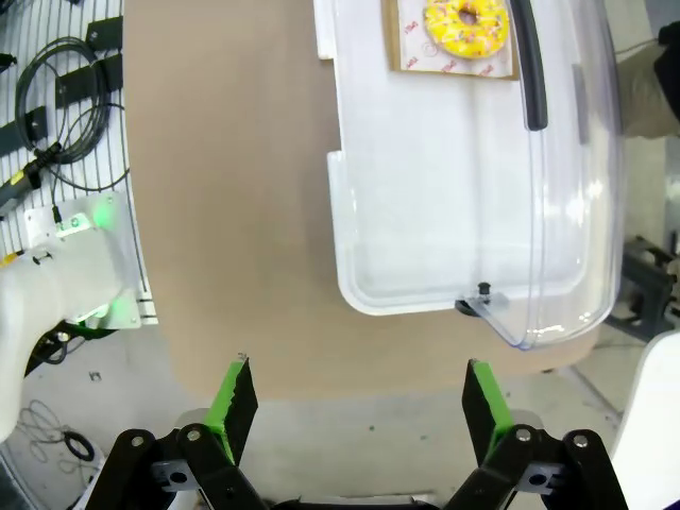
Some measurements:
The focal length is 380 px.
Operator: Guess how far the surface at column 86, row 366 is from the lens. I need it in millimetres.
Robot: 1568 millimetres
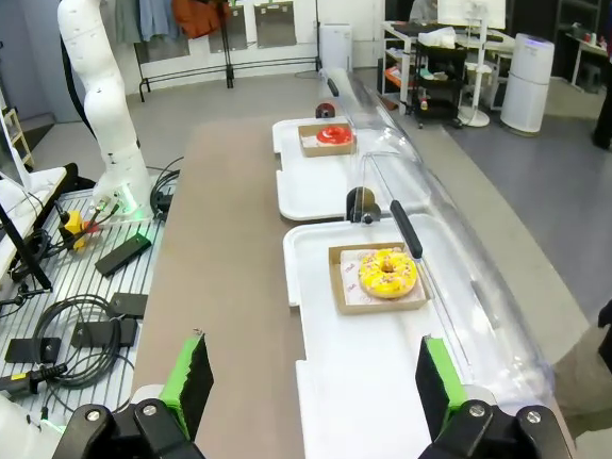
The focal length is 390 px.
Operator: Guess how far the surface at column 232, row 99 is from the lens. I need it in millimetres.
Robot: 3866 millimetres
